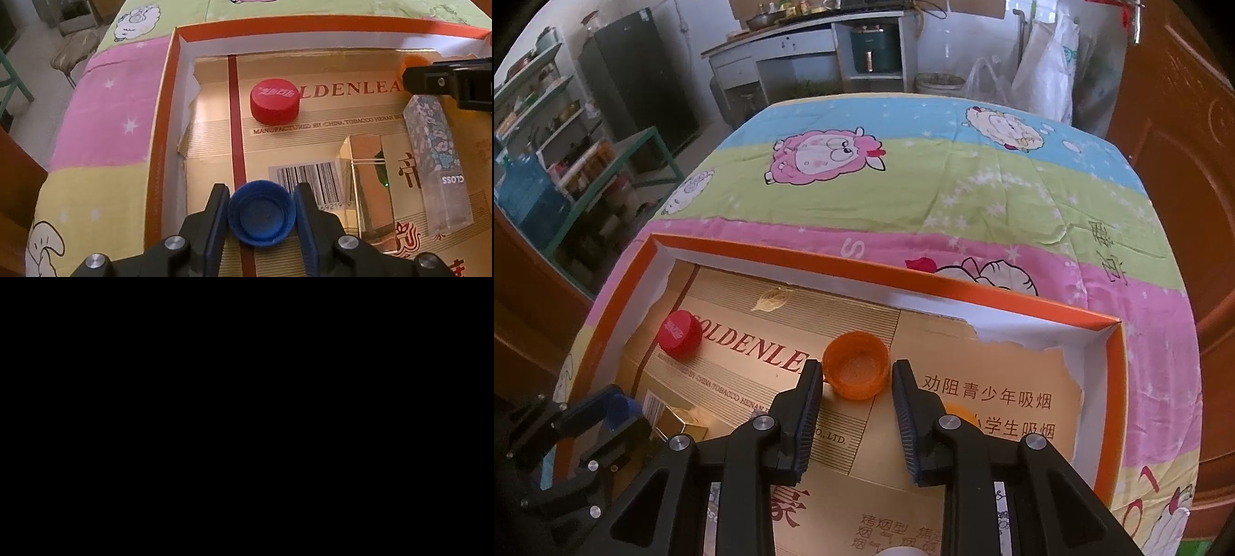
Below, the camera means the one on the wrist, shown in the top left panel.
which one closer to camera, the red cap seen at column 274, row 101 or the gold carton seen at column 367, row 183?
The gold carton
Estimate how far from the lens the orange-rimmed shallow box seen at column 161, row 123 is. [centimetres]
About 13.0 centimetres
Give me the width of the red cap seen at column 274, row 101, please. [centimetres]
About 2.9 centimetres
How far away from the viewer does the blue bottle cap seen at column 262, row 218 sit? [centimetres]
About 11.0 centimetres
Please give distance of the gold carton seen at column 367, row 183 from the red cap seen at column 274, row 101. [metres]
About 0.069 metres
